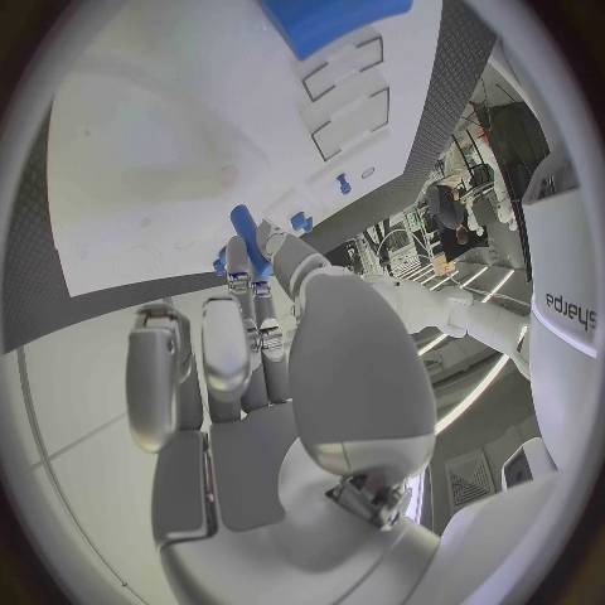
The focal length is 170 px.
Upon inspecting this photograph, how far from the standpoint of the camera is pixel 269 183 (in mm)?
164

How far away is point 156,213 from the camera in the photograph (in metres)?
0.111

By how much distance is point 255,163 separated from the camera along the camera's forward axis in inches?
5.13

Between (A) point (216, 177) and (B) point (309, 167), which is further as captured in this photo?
(B) point (309, 167)

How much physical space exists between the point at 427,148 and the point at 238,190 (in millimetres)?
314

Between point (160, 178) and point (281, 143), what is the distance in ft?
0.329

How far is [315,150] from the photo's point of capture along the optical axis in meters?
0.146

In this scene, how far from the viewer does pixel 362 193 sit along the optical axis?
28.0cm

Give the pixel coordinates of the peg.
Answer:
[247, 237]

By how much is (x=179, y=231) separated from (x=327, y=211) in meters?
0.246

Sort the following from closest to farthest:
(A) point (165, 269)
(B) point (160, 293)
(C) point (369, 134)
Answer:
(C) point (369, 134), (A) point (165, 269), (B) point (160, 293)

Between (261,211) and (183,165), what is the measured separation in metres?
0.121

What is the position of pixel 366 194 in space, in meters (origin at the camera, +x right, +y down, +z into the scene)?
(0.136, -0.168, 0.292)

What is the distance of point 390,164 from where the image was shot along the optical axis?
0.213 meters

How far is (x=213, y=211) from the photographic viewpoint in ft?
0.517

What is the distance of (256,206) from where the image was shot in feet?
0.628

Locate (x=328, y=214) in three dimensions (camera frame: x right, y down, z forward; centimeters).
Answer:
(6.2, -13.7, 31.5)

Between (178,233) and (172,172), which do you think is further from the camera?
(178,233)
